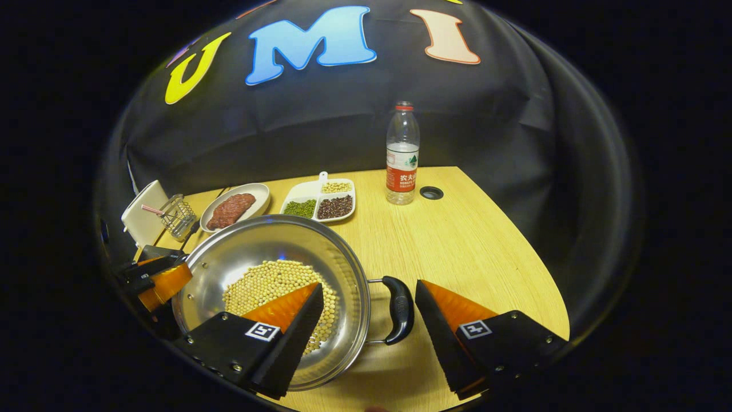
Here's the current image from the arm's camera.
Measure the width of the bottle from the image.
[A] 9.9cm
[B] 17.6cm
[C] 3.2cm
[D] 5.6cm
[D] 5.6cm

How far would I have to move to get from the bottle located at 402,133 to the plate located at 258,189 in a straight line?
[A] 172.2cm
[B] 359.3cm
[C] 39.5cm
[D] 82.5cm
[C] 39.5cm

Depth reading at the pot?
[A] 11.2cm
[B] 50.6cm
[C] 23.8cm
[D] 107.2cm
[C] 23.8cm

